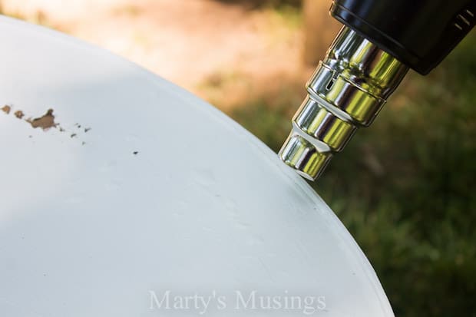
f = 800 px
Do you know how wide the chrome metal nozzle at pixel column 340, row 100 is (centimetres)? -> Probably around 3.4 centimetres.
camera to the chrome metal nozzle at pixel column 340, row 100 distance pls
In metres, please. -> I'd say 0.363 metres.
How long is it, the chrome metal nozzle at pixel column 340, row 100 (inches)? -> Maybe 2.6 inches.
